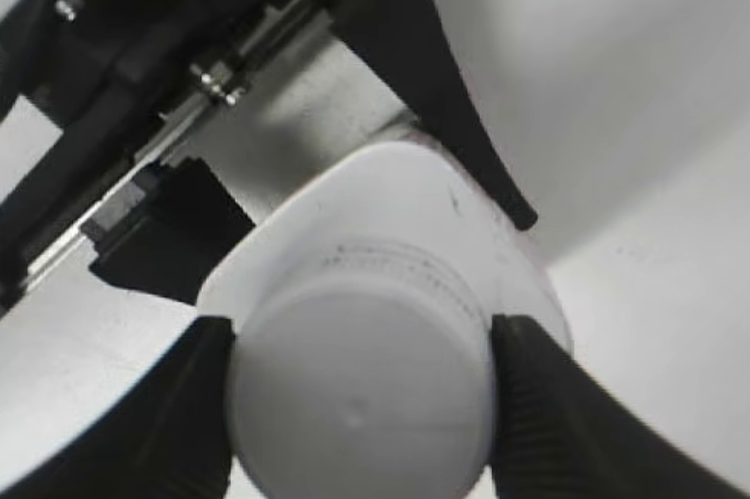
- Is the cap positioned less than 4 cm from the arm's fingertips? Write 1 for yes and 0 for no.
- 1
